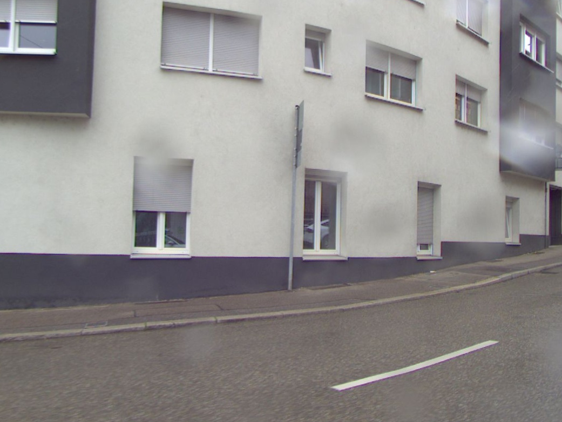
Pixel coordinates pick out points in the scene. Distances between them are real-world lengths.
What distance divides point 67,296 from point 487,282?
986 centimetres

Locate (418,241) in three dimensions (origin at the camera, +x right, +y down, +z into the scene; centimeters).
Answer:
(386, 84, 1520)

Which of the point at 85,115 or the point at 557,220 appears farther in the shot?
the point at 557,220

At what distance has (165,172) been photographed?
450 inches

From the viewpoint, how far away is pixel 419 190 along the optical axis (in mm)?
15214

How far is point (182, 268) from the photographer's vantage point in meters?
11.2

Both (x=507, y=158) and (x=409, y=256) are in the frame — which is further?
(x=507, y=158)

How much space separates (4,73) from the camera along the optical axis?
10401 mm

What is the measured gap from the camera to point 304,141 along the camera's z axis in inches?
486

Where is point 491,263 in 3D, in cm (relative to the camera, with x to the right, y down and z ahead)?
(633, 153, 1632)

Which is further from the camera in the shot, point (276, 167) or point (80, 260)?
point (276, 167)

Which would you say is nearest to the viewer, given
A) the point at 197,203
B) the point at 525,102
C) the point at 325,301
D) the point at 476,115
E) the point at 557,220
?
the point at 325,301

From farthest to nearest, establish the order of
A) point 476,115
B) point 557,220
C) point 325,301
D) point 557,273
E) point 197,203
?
point 557,220 > point 476,115 > point 557,273 > point 197,203 > point 325,301

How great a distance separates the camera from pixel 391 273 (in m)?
13.8

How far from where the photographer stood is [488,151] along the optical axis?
17.8m

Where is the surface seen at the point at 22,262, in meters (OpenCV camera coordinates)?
(-5.20, 0.99, 10.51)

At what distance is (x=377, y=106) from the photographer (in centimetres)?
1356

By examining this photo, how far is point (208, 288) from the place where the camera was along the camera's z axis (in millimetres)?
11413

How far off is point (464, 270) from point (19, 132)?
11.7 meters

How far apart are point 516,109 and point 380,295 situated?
11.1 meters

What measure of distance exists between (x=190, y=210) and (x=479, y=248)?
33.7ft

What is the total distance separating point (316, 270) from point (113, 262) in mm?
4600

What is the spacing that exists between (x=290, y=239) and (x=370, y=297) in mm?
2225
